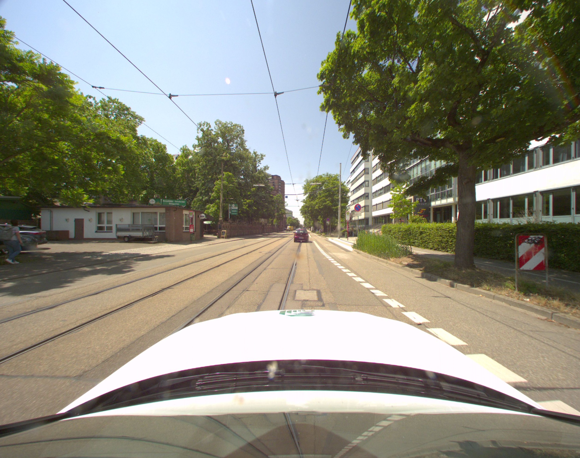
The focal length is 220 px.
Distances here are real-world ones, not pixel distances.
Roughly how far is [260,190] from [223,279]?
52973 mm

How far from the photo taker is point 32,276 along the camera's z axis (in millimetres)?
6907

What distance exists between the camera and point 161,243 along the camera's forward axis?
770 inches

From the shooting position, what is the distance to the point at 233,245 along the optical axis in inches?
750

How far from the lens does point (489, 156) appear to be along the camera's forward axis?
554 centimetres

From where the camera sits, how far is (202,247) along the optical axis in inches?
706

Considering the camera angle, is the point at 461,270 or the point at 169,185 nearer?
the point at 461,270

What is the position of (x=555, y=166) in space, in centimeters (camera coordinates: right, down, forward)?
(1721, -399, 1426)

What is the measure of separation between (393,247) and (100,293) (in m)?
11.1

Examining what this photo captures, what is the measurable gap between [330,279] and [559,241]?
25.8 ft

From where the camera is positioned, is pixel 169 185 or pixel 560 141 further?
pixel 169 185

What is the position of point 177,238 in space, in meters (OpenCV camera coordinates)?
(-11.54, 1.03, 21.55)

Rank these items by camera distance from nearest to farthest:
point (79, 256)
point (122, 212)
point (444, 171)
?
point (444, 171), point (79, 256), point (122, 212)

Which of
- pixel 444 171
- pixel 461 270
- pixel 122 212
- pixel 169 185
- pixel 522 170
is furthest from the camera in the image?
pixel 169 185

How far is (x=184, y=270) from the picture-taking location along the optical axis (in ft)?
25.6

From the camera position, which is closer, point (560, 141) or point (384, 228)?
point (560, 141)

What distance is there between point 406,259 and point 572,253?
478cm

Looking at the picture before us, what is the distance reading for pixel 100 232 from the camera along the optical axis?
2076 cm

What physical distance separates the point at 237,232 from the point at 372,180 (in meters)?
35.7

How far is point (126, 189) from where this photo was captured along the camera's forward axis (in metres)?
32.9

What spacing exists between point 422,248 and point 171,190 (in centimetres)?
5137

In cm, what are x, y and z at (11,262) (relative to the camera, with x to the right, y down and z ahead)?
(-1099, 132, 844)

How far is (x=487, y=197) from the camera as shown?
64.7ft
